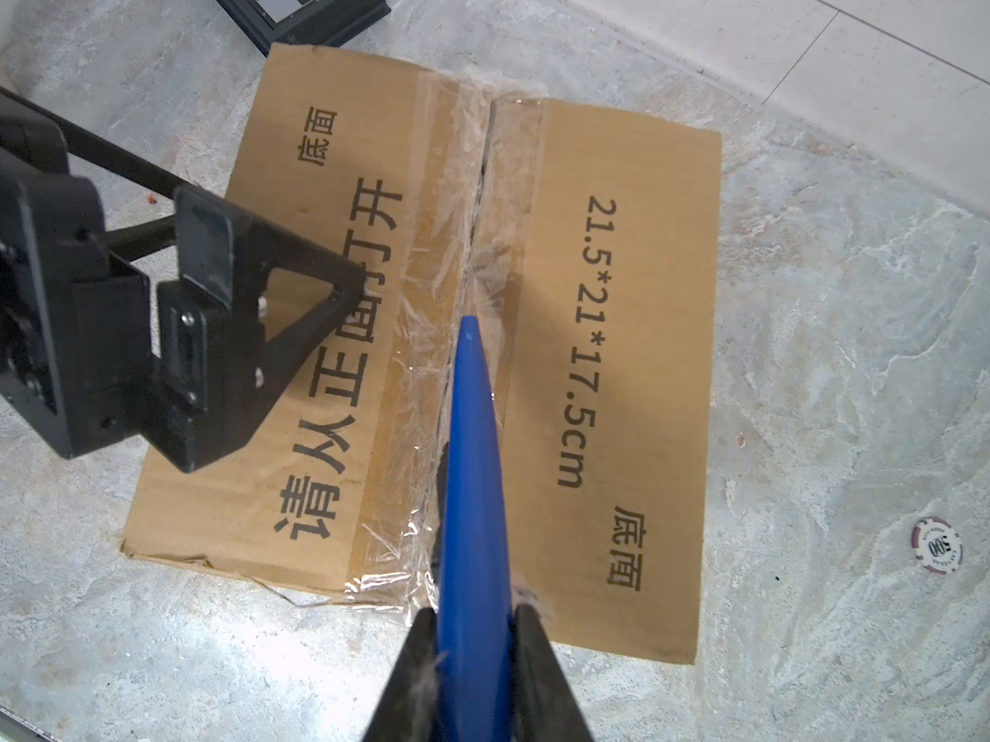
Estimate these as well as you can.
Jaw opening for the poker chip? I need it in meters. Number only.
0.040

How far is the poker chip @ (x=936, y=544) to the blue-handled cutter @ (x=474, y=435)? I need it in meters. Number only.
0.468

